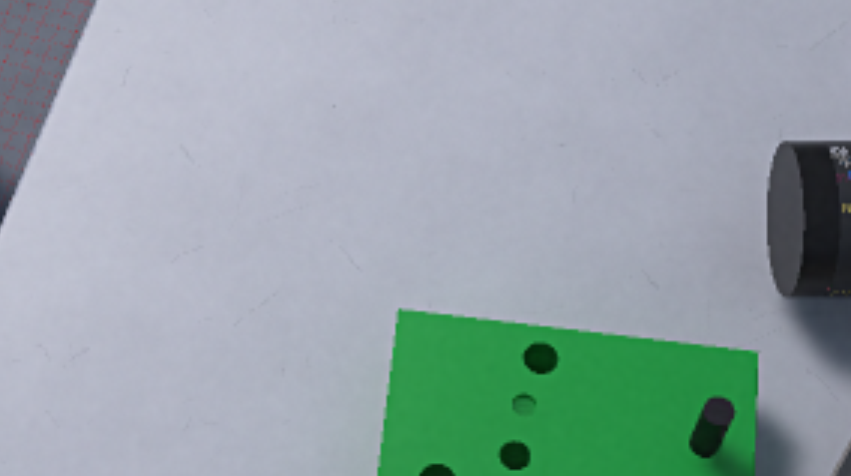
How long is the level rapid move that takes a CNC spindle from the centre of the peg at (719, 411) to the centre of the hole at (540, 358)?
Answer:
around 74 mm
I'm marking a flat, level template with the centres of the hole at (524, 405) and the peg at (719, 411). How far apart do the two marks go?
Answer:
around 74 mm
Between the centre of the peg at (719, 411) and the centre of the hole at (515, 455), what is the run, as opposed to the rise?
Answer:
around 77 mm
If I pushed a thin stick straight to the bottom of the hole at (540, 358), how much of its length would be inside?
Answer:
around 23 mm
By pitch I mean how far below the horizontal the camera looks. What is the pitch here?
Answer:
around 62°
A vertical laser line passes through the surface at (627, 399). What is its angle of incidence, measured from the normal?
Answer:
around 0°
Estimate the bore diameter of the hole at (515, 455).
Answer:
around 13 mm
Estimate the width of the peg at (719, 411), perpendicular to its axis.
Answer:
around 12 mm
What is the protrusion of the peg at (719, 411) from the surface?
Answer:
around 33 mm
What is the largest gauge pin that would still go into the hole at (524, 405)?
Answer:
around 10 mm
